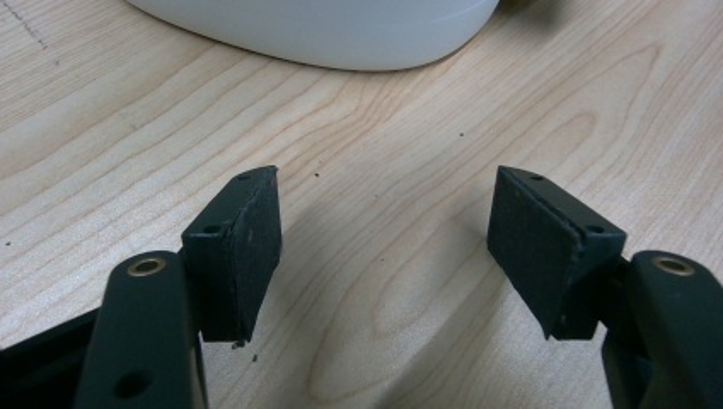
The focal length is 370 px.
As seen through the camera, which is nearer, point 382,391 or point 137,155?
point 382,391

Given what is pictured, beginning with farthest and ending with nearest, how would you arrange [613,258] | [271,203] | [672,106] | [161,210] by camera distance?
1. [672,106]
2. [161,210]
3. [271,203]
4. [613,258]

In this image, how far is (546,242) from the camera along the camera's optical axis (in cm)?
7.3

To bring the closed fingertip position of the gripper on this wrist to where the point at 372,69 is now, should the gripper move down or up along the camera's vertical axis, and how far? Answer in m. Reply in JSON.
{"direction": "up", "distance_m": 0.044}

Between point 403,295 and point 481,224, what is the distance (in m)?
0.03

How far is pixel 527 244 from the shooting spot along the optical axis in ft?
0.26

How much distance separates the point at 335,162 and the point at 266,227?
41mm

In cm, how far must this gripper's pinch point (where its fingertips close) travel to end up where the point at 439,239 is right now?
2.3

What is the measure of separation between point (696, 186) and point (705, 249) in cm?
2.2

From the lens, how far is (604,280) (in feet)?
0.22

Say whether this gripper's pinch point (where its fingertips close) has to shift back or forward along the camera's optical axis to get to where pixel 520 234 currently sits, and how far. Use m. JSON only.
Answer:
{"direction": "back", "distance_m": 0.026}

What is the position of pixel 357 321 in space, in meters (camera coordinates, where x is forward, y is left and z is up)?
(0.098, 0.001, -0.031)

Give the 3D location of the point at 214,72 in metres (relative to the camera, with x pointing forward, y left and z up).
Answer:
(0.135, 0.054, 0.049)

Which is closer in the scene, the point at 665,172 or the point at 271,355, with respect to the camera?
the point at 271,355

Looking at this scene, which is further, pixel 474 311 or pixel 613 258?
pixel 474 311

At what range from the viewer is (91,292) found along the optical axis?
100mm

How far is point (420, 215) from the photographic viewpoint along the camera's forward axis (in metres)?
0.11

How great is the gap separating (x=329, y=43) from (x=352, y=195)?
5.2cm

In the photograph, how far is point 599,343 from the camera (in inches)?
3.77

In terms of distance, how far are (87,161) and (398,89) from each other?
0.11 metres

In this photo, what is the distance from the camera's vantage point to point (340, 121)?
12.6 centimetres

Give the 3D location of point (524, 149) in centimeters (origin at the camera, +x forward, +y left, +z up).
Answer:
(12.3, -5.4, 1.9)

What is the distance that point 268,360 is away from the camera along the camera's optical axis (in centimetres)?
9.3

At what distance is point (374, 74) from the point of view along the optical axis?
136mm

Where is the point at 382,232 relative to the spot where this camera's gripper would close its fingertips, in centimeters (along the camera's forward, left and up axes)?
(0.1, -0.1, -1.3)

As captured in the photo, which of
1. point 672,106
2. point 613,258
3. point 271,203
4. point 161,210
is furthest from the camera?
point 672,106

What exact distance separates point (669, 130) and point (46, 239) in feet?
0.66
